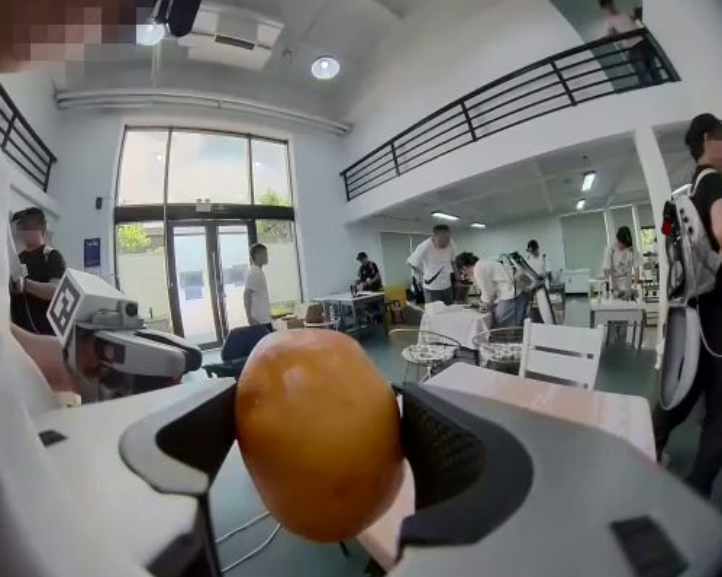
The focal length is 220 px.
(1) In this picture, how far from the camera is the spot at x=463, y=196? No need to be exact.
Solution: around 3.96 m
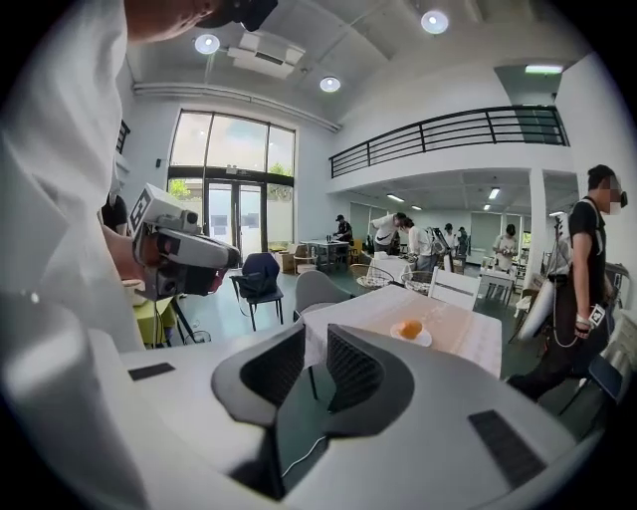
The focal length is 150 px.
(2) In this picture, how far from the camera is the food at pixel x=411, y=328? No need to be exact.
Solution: around 0.43 m
